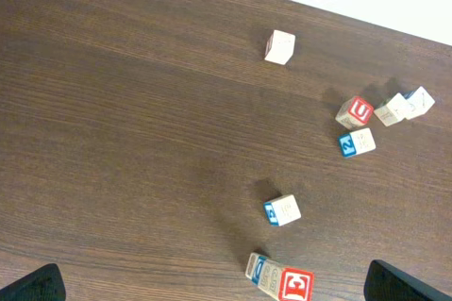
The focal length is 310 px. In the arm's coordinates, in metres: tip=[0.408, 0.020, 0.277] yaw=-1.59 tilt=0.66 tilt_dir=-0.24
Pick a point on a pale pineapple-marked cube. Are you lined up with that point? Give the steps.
Pale pineapple-marked cube: pixel (393, 109)
Where the gripper would land if lowered vertically: (176, 240)
Offset right in the picture: about 0.292 m
Offset up in the picture: about 0.178 m
Picture right, in the arm's axes = (cos(yaw), sin(yaw)) = (cos(-1.59), sin(-1.59)) = (-0.019, -1.000)
Picture up, in the arm's axes = (-sin(yaw), cos(yaw)) = (1.000, -0.019)
Move = offset right * picture right + offset up * picture up = 0.292 * (-0.019, -1.000) + 0.178 * (1.000, -0.019) = (0.172, -0.295) m
New position = tip + move = (0.408, 0.020) + (0.172, -0.295) = (0.580, -0.275) m
Length of the move = sqrt(0.172^2 + (-0.295)^2) = 0.341 m
Lined up (within 0.02 m)? 0.341 >= 0.02, so no
